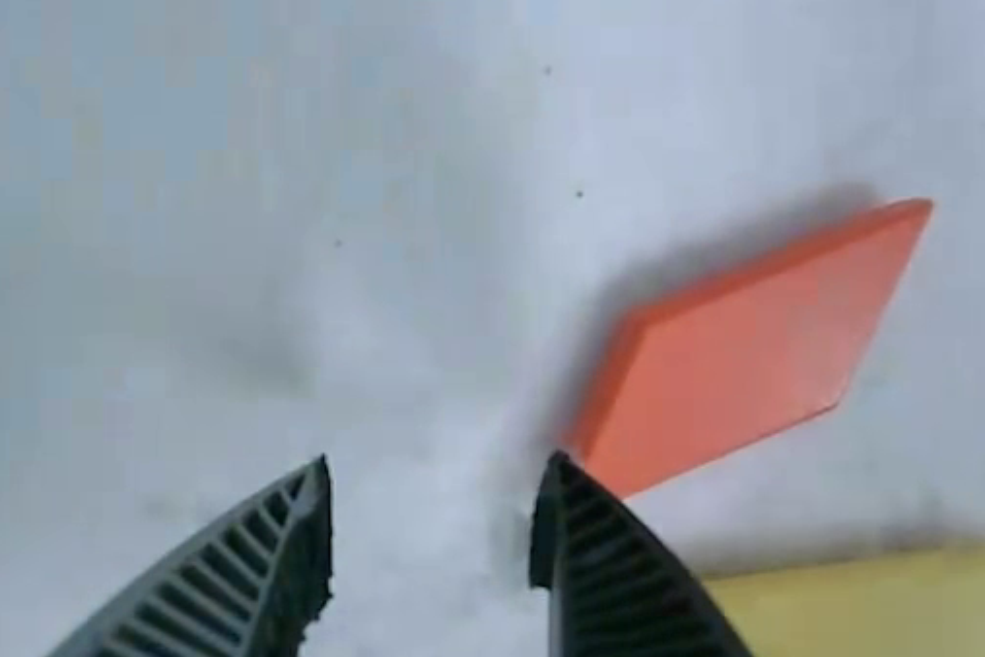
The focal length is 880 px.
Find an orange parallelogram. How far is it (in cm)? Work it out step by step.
Position in the image: (752, 348)
Edges: (566, 429), (897, 288)
Size in pixels = sqrt((897 - 566)**2 + (429 - 288)**2) = 360 px
Physical size ~ 5.4 cm
Distance from the camera = focal length * physical size / size in pixels = 880 * 5.4 / 360 = 13.2 cm
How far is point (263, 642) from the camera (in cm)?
9.5
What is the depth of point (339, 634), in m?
0.147
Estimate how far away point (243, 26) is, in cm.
12.9
